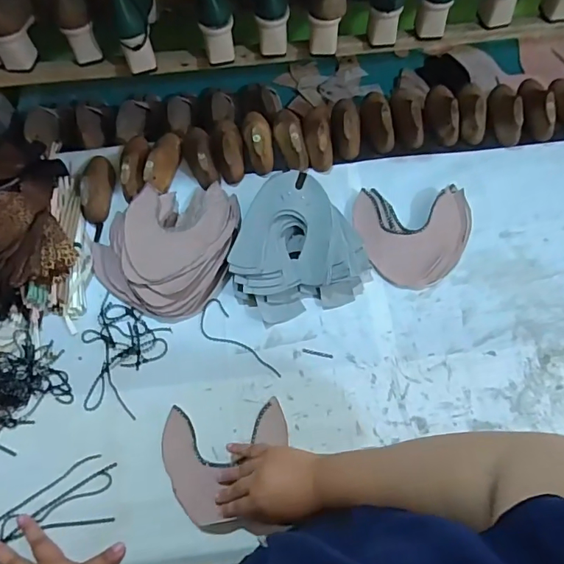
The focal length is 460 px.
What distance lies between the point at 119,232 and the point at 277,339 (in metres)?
0.310

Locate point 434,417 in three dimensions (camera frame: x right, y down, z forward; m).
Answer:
(0.207, 0.183, 0.623)

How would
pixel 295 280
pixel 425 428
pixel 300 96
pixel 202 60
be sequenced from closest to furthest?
pixel 425 428
pixel 295 280
pixel 202 60
pixel 300 96

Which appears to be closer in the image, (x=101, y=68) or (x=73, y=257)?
(x=73, y=257)

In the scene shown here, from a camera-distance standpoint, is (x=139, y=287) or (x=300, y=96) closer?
(x=139, y=287)

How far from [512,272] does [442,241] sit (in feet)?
0.387

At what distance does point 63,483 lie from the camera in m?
0.610

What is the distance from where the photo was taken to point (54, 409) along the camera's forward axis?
0.658m

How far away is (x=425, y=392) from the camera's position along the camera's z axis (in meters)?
0.637

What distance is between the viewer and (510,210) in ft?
2.502

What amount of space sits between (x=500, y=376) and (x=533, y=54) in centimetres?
84.0

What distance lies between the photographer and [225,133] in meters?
0.788

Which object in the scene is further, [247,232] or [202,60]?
[202,60]

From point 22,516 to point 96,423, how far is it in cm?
13.8

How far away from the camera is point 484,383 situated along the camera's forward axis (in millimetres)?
639

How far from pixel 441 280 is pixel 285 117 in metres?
0.401

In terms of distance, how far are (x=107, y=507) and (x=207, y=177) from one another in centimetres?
51.9

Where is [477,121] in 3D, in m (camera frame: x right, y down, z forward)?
(0.336, -0.276, 0.790)

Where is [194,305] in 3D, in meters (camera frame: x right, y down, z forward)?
(-0.135, 0.037, 0.707)

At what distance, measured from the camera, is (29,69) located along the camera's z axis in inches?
30.93

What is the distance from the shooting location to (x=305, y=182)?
711mm

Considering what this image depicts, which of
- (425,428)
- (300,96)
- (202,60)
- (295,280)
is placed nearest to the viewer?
(425,428)

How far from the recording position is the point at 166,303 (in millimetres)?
692
